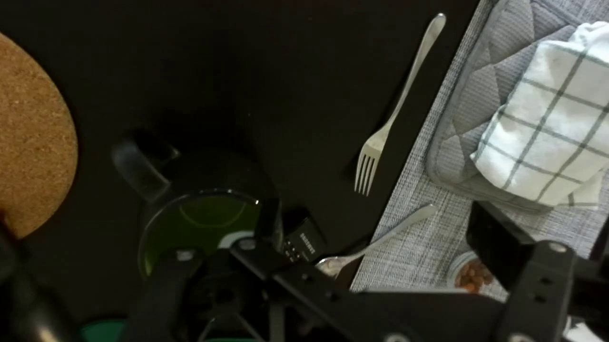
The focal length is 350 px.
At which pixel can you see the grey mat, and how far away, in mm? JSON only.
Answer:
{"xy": [414, 256], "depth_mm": 405}

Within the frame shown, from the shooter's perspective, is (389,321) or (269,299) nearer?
(389,321)

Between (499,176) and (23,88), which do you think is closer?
(23,88)

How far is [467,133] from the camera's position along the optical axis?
1.186ft

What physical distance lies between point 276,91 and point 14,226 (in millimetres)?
235

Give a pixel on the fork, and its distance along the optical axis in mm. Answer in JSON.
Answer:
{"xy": [398, 105], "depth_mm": 337}

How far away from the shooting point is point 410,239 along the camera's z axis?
0.396 meters

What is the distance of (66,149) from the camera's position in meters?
0.269

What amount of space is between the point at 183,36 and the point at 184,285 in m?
0.234

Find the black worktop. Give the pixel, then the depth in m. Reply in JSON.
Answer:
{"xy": [295, 71], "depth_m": 0.305}

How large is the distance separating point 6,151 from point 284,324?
273mm

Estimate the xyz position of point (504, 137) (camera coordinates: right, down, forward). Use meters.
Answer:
(0.197, -0.035, 0.349)

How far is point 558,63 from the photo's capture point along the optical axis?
1.065 ft

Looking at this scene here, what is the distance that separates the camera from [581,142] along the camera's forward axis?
323 millimetres

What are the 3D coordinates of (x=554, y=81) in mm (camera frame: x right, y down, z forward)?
(232, -85, 328)

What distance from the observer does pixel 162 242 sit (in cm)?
21.2

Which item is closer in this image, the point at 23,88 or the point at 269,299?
the point at 269,299

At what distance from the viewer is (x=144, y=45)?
267mm

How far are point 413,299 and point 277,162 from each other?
244 mm

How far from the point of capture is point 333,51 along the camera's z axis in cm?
30.8
